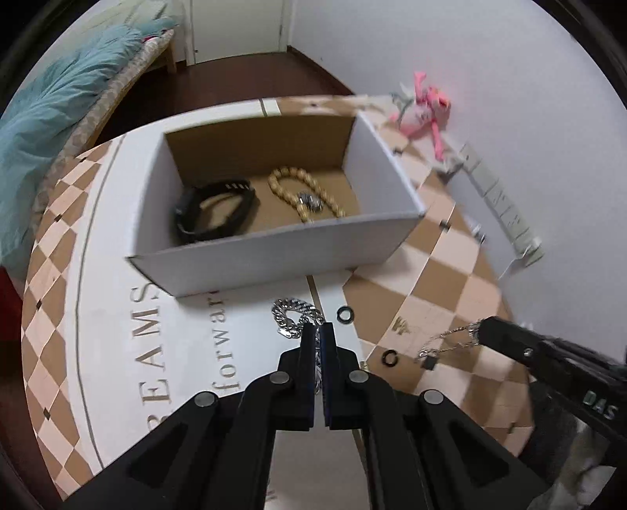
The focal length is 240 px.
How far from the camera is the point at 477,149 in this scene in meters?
0.581

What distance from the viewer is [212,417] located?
56 mm

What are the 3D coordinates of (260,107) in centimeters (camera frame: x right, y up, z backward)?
(-8.0, 23.1, -28.8)

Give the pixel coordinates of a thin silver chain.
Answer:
(446, 341)

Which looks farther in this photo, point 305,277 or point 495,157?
point 495,157

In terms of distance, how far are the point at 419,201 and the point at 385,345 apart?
0.107 metres

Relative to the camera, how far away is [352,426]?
0.065 meters

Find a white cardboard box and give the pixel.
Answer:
[273, 255]

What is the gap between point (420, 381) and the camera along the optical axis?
0.162 meters

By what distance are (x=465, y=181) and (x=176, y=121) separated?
0.842 metres

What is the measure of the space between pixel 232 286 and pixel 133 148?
265 mm

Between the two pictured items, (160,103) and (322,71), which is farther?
(322,71)

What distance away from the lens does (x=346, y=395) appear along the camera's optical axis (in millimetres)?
73

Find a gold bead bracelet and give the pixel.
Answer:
[302, 191]

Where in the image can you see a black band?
(211, 212)

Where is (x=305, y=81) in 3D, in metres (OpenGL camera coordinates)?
(-0.062, 1.237, -1.262)

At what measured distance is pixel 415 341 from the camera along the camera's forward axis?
176 mm

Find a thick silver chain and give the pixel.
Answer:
[292, 314]

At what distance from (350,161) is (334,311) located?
0.474 feet

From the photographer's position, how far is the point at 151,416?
121 millimetres

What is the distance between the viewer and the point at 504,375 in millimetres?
169

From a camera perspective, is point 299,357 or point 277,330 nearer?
point 299,357
